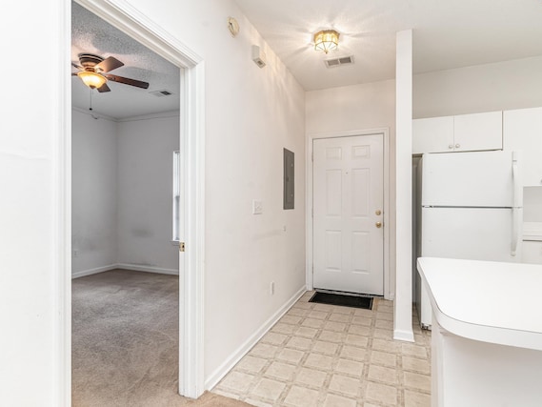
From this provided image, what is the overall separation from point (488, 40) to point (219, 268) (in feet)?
10.1

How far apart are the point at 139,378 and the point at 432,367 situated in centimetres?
181

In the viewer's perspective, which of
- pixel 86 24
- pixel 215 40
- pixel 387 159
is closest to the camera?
pixel 215 40

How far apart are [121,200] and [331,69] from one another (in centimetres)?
411

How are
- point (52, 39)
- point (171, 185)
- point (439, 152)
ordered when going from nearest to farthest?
point (52, 39)
point (439, 152)
point (171, 185)

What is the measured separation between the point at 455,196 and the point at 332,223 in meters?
1.57

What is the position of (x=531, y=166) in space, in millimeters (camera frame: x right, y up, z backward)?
(2426, 348, -2829)

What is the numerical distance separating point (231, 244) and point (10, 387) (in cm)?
141

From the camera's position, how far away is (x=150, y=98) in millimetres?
4363

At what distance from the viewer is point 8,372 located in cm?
95

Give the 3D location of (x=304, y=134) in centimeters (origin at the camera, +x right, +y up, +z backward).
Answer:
(44, 91, -404)

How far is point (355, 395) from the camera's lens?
187cm

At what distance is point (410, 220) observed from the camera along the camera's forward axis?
8.72 feet

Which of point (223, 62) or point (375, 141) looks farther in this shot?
point (375, 141)

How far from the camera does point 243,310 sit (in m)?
2.40

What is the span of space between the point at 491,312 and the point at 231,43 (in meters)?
2.23

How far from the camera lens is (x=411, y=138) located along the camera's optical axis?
2.86m

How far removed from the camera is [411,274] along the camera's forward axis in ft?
8.65

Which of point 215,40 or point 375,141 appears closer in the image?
point 215,40

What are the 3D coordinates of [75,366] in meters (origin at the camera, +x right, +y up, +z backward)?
(-1.39, -1.16, -2.17)

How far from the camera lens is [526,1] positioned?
2214 mm

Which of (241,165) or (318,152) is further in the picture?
(318,152)

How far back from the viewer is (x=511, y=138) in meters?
2.87
